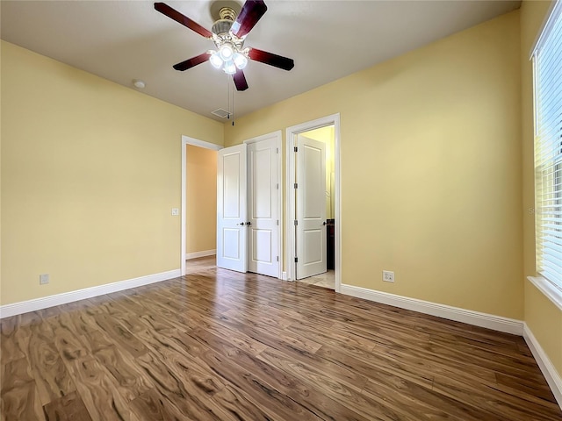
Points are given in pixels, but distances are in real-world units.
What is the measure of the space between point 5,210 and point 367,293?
4.06 m

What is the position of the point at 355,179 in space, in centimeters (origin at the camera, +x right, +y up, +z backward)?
(95, 40, -292)

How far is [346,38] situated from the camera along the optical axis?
2.32 metres

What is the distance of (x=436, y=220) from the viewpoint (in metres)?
2.36

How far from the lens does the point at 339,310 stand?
99.0 inches

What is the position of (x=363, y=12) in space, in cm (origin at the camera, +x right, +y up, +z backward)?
(73, 175, -202)

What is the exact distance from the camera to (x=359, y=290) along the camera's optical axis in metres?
2.87

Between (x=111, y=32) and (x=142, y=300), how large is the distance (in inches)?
115

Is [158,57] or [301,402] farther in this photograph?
[158,57]

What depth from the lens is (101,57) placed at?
2625 mm

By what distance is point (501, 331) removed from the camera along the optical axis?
79.6 inches

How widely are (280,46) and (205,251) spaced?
4.92 meters

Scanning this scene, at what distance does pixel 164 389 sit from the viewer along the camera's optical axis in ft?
4.56

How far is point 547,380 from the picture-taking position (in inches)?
55.9

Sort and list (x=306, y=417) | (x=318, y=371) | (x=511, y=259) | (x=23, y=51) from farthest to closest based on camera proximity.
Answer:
(x=23, y=51) > (x=511, y=259) > (x=318, y=371) > (x=306, y=417)

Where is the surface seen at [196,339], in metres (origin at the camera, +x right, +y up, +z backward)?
(-0.72, -1.10, -1.93)

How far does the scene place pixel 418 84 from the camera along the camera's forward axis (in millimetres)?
2473

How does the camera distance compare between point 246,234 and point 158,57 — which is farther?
point 246,234

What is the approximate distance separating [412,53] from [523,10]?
0.84 meters

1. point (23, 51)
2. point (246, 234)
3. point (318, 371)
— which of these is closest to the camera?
point (318, 371)

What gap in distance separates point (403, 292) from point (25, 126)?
4537 mm

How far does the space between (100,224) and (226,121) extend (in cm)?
278

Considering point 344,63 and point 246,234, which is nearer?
point 344,63
